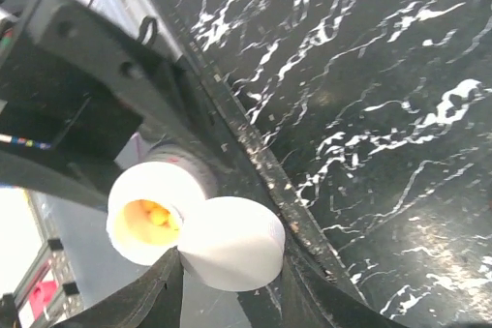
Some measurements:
(1) Can you estimate how wide the round white cap @ x=232, y=239 actually is? Roughly is fine.
Solution: ~0.04 metres
(2) How far away does the round white cap @ x=232, y=239 sit from the point where this was shot? Roughly is fine.
Solution: ~0.13 metres
